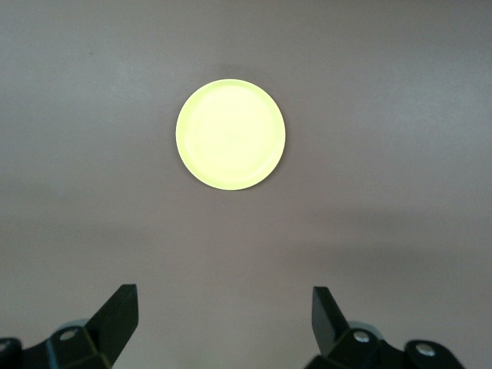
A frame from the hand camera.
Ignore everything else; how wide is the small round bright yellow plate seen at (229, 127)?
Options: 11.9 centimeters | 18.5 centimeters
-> 18.5 centimeters
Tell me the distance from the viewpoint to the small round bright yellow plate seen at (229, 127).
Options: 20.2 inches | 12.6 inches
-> 20.2 inches
